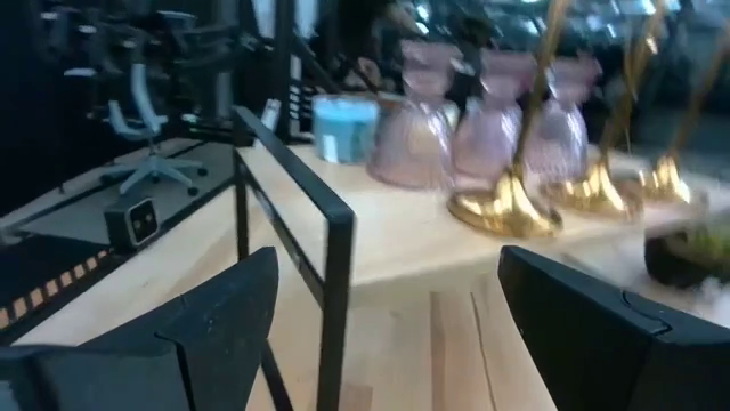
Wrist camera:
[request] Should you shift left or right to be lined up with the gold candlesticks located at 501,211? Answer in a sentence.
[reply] With respect to the fingers, the gold candlesticks located at 501,211 are located on the right.
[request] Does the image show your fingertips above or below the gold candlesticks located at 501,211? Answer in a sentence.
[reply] In the image, the fingertips are below the gold candlesticks located at 501,211.
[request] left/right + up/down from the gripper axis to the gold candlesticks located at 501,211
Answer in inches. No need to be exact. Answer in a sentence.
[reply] The sideways and vertical offset from the gripper's axis to the gold candlesticks located at 501,211 is 3 inches to the right and 1 inch down.
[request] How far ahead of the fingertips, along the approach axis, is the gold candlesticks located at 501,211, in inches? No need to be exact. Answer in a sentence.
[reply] In the gripper's forward direction, the gap from the tips to the gold candlesticks located at 501,211 measures 4 inches.
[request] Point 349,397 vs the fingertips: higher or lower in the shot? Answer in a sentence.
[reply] In the shot, point 349,397 appears lower than the fingertips.
